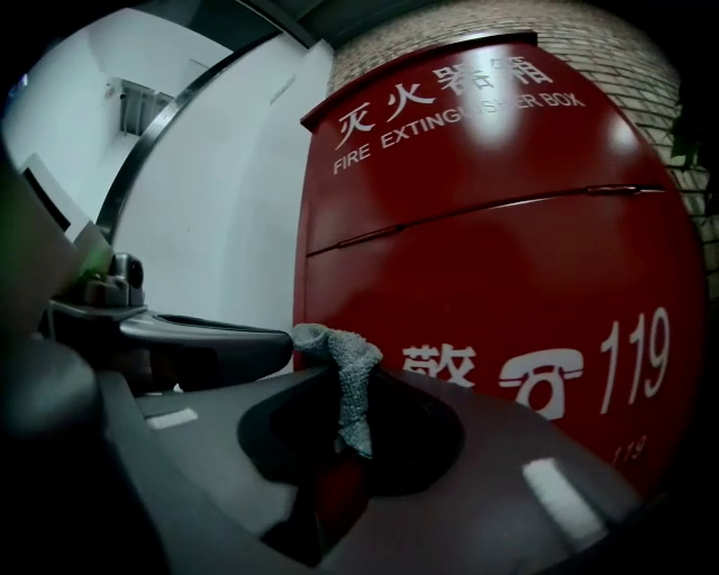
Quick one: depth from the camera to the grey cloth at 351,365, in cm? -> I'd say 9.4 cm.
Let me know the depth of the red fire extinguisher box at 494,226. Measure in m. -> It's roughly 0.075 m from the lens.
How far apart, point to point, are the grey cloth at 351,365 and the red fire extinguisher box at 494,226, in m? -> Close to 0.113 m.
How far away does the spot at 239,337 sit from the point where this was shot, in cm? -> About 7.7 cm.
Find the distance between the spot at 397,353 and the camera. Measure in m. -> About 0.097 m.
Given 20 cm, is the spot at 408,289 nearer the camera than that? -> Yep.
